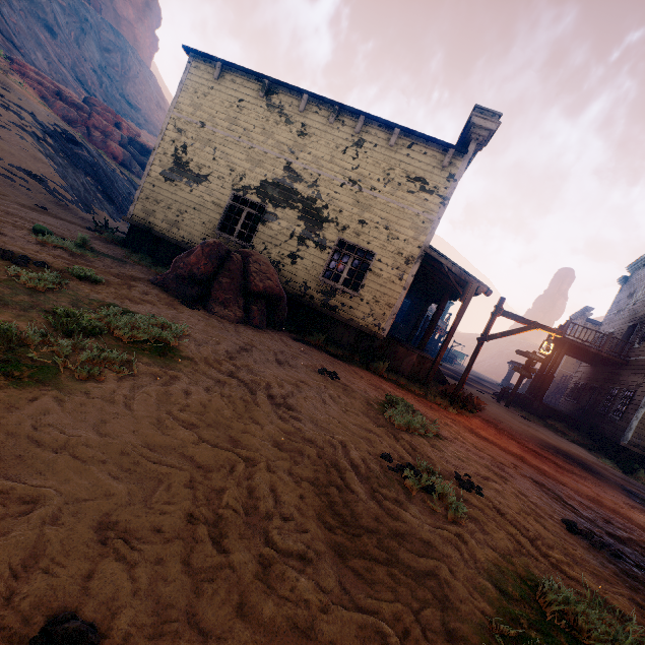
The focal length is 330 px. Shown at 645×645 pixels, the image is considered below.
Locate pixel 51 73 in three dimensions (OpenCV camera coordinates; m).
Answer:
(-30.70, -28.18, 36.67)

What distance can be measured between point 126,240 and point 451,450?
490 inches

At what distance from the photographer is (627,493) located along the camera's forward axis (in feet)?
28.4

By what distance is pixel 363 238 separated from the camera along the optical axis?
10.5m

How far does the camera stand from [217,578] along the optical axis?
1.58 m

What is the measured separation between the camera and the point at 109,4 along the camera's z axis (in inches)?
2612

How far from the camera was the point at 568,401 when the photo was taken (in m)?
23.7

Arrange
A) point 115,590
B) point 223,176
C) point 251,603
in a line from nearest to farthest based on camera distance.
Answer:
1. point 115,590
2. point 251,603
3. point 223,176

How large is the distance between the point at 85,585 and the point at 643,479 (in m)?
17.6

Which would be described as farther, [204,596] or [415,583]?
[415,583]

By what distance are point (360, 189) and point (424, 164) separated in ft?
6.90

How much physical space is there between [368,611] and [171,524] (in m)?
1.17

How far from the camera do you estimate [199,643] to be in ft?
4.25

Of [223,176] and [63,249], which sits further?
[223,176]

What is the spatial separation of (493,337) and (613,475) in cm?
697

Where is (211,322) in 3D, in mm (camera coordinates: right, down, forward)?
(-2237, -3, 6558)

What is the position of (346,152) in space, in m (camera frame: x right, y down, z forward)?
(0.79, -5.49, 10.51)

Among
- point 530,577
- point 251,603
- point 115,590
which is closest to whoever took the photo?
point 115,590

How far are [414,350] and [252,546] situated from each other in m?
9.57

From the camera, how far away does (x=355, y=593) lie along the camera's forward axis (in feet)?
6.08

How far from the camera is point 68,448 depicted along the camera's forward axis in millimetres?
1931

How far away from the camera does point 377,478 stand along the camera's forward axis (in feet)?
10.7

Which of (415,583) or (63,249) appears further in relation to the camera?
(63,249)
